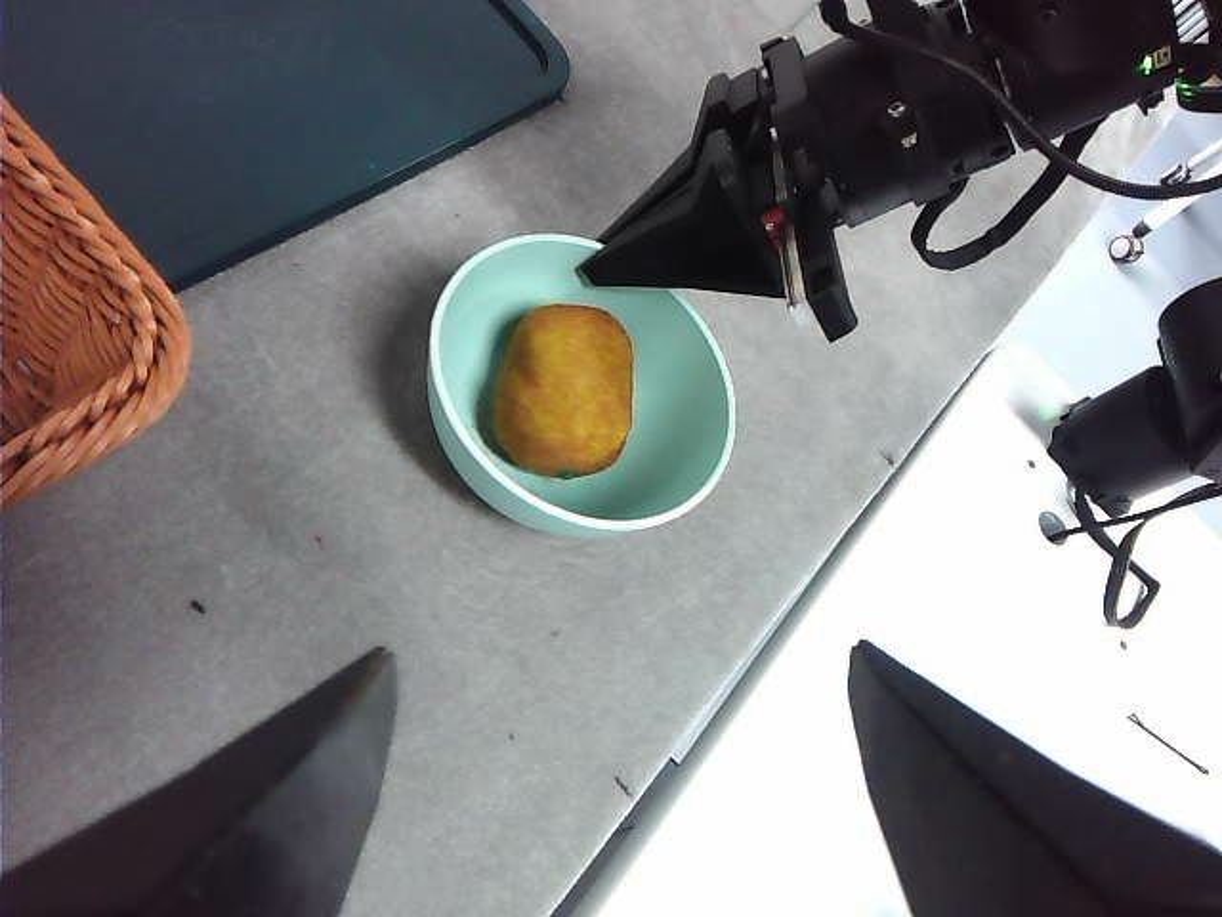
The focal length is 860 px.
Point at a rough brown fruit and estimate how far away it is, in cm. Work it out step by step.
Position in the image: (562, 411)
Opposite edges: (562, 304), (562, 476)
Apparent span = 476 - 304 = 172 px
Physical span ≈ 6.8 cm
Depth = focal length × physical span / apparent span = 860 × 6.8 / 172 = 34.0 cm
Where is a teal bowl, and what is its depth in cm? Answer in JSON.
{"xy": [676, 453], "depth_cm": 34.7}
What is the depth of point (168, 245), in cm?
31.8
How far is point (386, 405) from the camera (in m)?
0.337
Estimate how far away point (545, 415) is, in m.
0.318
